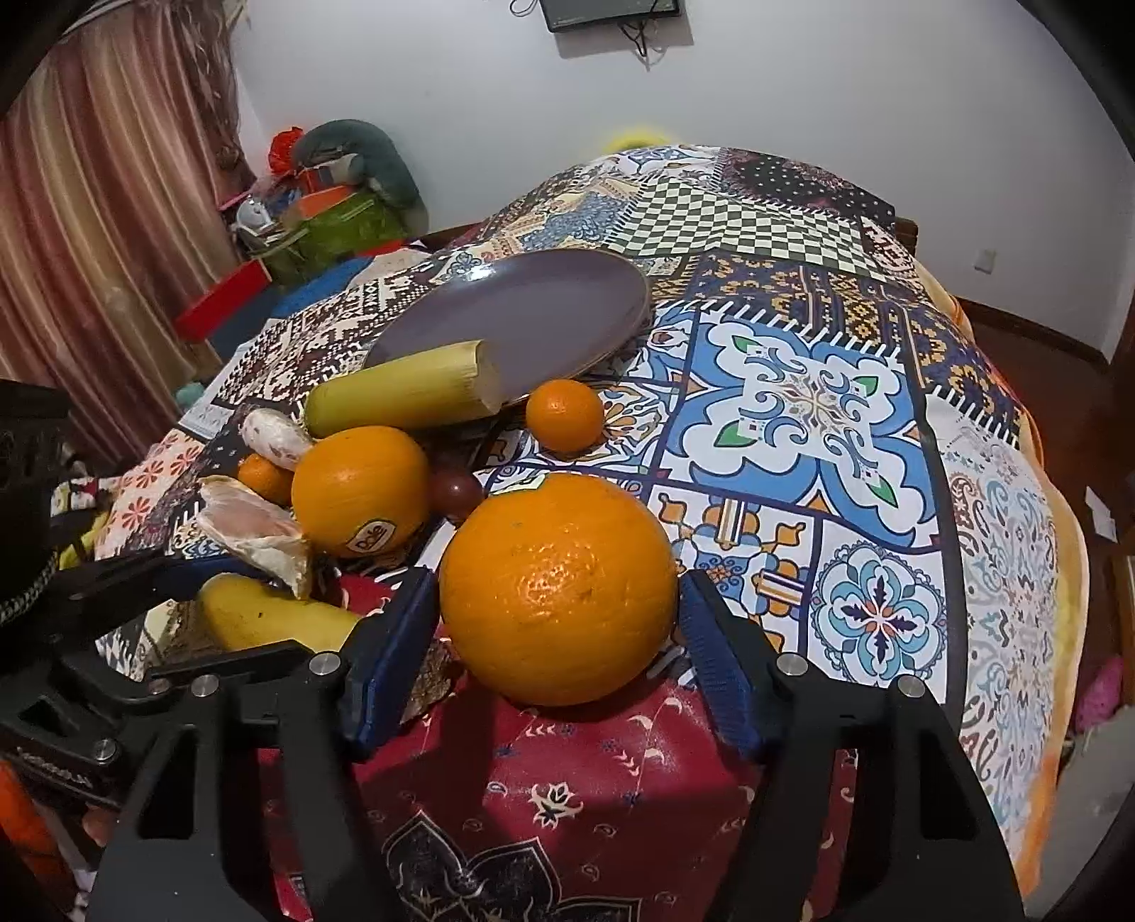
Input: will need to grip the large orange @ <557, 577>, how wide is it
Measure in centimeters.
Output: 5.9 cm.
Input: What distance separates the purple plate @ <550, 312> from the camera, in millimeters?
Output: 278 mm.
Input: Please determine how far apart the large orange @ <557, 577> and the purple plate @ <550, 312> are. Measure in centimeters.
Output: 22.4 cm.
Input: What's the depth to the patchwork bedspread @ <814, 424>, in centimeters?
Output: 17.3 cm.
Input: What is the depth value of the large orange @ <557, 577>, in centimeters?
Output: 9.4 cm.
